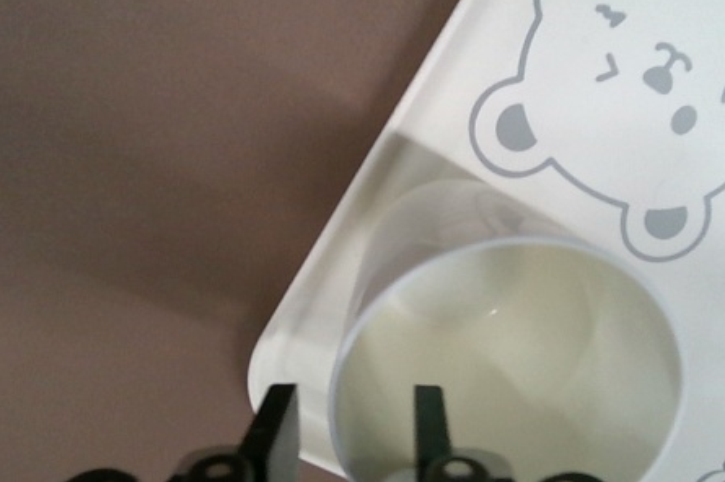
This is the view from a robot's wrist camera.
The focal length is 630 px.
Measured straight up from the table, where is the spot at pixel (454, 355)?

0.8 inches

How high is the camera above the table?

7.9 inches

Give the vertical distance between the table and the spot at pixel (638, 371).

2.8 inches

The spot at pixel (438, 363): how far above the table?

1.0 inches

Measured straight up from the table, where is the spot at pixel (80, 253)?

0.0 inches

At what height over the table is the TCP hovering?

2.3 inches

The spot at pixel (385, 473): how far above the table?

3.3 inches

